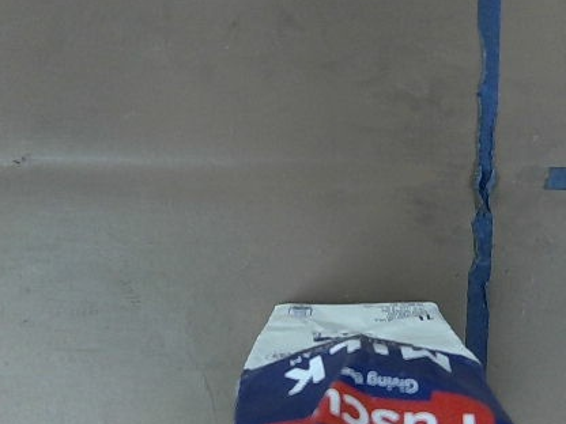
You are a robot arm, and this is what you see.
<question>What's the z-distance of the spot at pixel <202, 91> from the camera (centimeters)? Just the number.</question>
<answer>29.3</answer>
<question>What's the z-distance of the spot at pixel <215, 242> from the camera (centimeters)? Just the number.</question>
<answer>29.4</answer>
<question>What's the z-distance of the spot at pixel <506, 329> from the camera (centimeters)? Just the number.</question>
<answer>28.0</answer>
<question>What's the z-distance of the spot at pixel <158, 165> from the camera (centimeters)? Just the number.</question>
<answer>29.6</answer>
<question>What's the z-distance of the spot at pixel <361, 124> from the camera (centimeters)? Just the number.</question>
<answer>28.5</answer>
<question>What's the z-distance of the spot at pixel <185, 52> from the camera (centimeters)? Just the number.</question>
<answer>29.3</answer>
